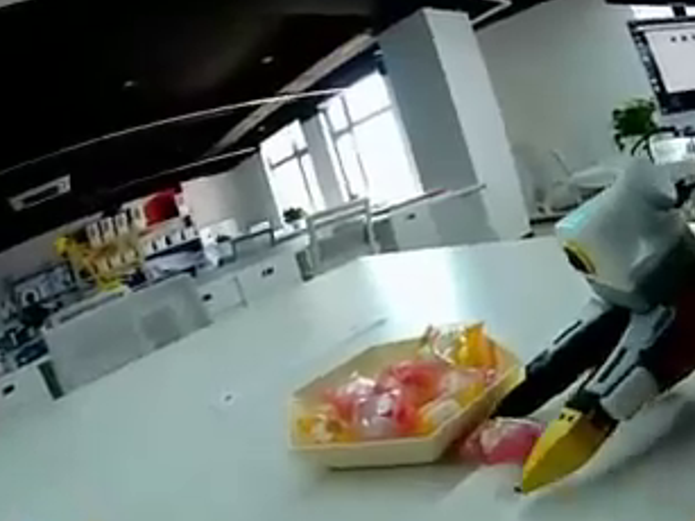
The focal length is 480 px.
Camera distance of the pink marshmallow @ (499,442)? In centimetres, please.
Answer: Roughly 26.8 cm.
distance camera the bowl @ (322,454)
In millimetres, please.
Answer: Roughly 329 mm.
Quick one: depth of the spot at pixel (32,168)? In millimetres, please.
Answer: Roughly 4851 mm.
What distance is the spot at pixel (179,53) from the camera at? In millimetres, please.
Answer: Roughly 3770 mm.
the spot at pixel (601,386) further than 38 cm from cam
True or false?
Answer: False.
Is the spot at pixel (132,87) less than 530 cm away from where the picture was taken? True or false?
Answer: True.
